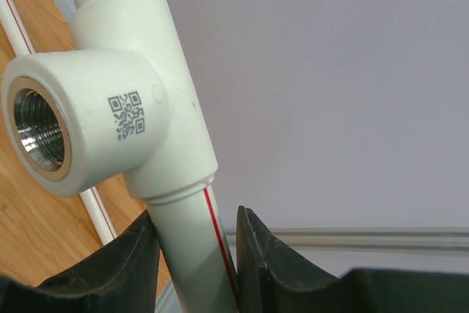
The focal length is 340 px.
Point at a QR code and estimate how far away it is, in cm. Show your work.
Location: (124, 103)
Endpoints: (123, 94), (133, 133)
Span in pixels = √((133 - 123)² + (133 - 94)²) = 40 px
Real span ≈ 1.1 cm
Distance = focal length × real span / span in pixels = 340 × 1.1 / 40 = 9.4 cm
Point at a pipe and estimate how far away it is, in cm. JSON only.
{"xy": [12, 15], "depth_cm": 43.8}
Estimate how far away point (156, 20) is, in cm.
10.4
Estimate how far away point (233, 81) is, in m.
0.507
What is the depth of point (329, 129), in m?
0.488
